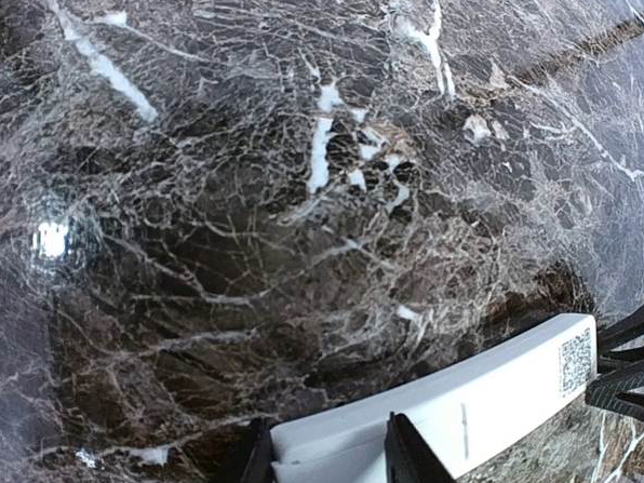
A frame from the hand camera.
Depth reading at pixel (x=270, y=246)? (in metres) Roughly is fine.
roughly 0.11 metres
Which is nearer to the camera, would you say: pixel (x=380, y=17) or pixel (x=195, y=451)?
pixel (x=195, y=451)
From the viewpoint of this shot, is pixel (x=377, y=276) under 0.3 metres away?
yes
What's the distance between pixel (x=195, y=451) and pixel (x=380, y=17)? (in metres) Roughly is fine.
roughly 0.17 metres
Let me check the distance from pixel (x=270, y=246) to pixel (x=614, y=346). (in metres) Roughly is fine.
roughly 0.17 metres
How far apart are pixel (x=459, y=456) and pixel (x=176, y=112) in real space, point to point? (in metres) Roughly is fine.
roughly 0.14 metres
